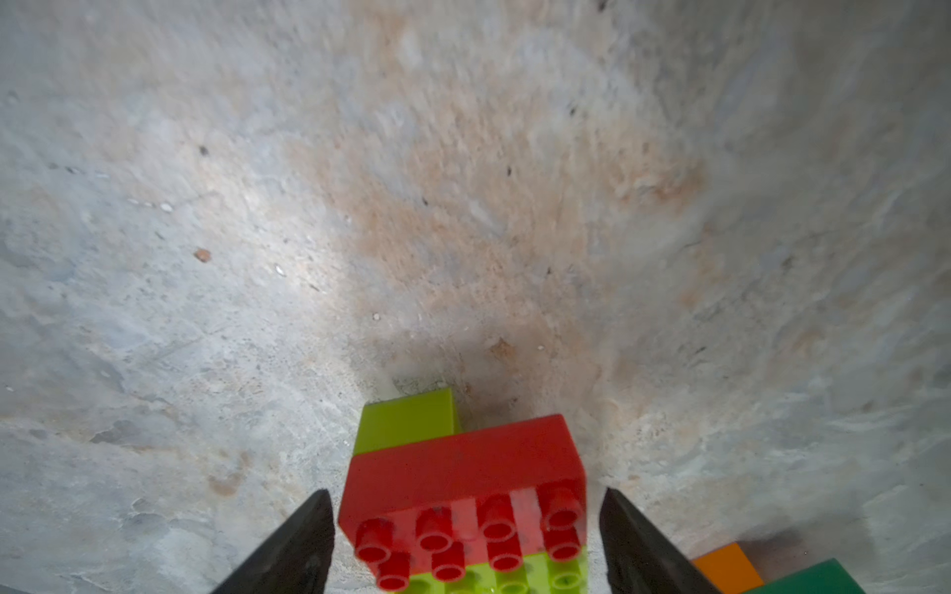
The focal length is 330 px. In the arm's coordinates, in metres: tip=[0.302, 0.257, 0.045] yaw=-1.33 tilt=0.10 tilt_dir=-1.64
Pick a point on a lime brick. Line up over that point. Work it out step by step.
Lime brick: at (405, 420)
Where the gripper would land: (464, 503)
Error right in the image ≈ -0.017 m
Error up in the image ≈ 0.011 m
Image right, in the arm's axes = (cos(yaw), sin(yaw)) = (cos(-1.33), sin(-1.33)) = (0.238, -0.971)
Image up, in the arm's axes = (-sin(yaw), cos(yaw)) = (0.971, 0.238)
Move = error right · image right + error up · image up = -0.017 · (0.238, -0.971) + 0.011 · (0.971, 0.238) = (0.007, 0.019) m
New position = tip + move = (0.302, 0.257) + (0.007, 0.019) = (0.309, 0.276) m
Length of the move = √(0.007² + 0.019²) = 0.02025 m
Lined up before moving (within 0.02 m)? 0.02025 ≥ 0.02, so no
